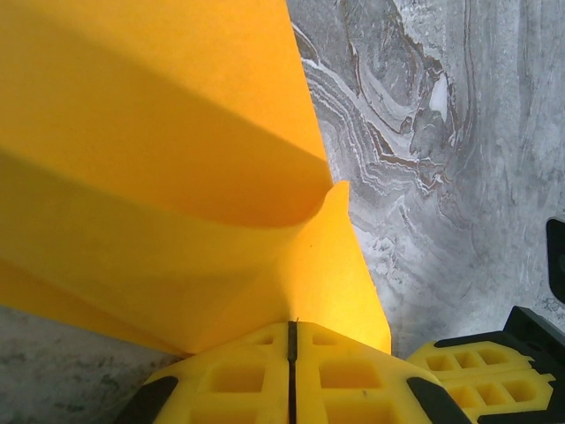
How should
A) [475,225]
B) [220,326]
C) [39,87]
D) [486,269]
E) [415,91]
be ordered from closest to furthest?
[39,87] → [220,326] → [415,91] → [475,225] → [486,269]

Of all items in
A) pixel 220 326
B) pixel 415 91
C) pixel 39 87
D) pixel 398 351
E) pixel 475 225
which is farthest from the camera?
pixel 475 225

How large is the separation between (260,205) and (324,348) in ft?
0.111

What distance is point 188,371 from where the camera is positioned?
0.065m

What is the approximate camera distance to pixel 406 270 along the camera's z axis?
0.155 meters

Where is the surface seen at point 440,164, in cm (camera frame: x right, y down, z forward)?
(7.2, -2.3, 16.3)

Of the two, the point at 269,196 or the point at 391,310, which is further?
the point at 391,310

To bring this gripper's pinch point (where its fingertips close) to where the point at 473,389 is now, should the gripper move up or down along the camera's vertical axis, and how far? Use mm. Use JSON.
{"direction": "down", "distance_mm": 36}

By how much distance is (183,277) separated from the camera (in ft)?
0.221

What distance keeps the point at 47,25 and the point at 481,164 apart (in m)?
0.228

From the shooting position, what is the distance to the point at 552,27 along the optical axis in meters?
0.304

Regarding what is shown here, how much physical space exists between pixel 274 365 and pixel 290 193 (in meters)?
0.039

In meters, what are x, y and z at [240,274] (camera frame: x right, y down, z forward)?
(-0.010, 0.014, 0.078)

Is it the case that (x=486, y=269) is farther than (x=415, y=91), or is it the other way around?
(x=486, y=269)

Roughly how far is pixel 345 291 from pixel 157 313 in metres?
0.063

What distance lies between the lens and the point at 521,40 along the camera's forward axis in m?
0.236

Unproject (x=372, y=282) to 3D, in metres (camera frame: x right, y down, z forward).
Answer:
(0.033, 0.027, 0.133)

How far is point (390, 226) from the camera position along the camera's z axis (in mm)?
136

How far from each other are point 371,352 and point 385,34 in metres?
0.096

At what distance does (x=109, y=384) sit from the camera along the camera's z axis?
0.063 meters

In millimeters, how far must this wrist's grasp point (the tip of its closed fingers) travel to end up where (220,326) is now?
25

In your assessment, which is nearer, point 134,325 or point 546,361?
point 134,325

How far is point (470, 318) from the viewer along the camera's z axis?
263mm

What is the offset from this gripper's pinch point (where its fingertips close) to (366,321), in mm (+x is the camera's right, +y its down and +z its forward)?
(28, 6, 35)

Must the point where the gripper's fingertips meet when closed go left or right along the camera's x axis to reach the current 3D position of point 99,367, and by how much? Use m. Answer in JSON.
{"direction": "left", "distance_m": 0.035}

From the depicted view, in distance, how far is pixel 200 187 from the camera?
67 millimetres
